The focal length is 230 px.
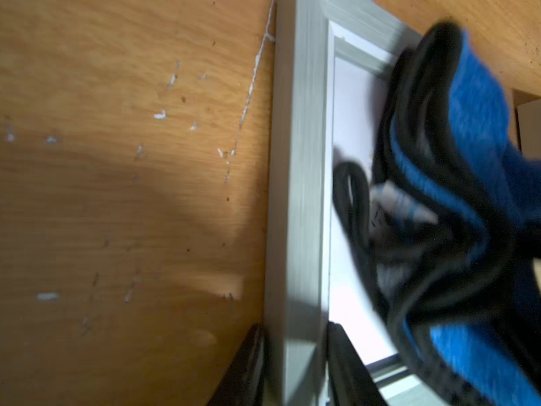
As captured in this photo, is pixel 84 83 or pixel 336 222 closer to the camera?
pixel 84 83

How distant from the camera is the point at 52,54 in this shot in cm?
7.6

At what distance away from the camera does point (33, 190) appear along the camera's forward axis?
73 millimetres

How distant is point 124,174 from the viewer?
8.2 centimetres

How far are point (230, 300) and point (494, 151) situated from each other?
135 millimetres

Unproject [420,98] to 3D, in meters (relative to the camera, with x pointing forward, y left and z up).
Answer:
(0.102, -0.071, 0.046)

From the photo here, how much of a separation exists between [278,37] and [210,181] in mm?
66

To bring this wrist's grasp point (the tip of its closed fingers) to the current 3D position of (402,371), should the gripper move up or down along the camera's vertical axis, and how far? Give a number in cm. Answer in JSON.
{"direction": "down", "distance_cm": 3.1}

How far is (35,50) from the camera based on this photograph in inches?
2.95

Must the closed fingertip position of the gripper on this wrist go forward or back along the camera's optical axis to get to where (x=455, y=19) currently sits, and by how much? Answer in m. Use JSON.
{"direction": "forward", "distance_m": 0.074}

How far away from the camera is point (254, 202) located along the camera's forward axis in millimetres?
98

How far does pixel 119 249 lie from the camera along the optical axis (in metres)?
0.08

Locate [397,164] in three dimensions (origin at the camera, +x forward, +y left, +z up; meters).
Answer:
(0.099, -0.058, 0.017)

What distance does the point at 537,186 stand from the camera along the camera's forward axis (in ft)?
0.31

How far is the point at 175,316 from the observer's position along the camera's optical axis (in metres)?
0.09

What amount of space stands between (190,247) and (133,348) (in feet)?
0.12

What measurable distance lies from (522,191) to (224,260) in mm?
138

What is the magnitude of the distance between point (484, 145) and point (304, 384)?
0.405ft

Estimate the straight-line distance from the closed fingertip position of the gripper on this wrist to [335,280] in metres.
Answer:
0.03

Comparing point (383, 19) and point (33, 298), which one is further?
point (383, 19)

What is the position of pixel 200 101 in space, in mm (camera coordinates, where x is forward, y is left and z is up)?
(92, 27, 37)

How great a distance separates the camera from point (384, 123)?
11.0 centimetres

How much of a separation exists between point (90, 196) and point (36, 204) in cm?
1.3

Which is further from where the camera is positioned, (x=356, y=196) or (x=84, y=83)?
(x=356, y=196)

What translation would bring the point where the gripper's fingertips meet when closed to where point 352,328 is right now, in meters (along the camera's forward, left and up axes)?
(0.010, -0.031, -0.005)
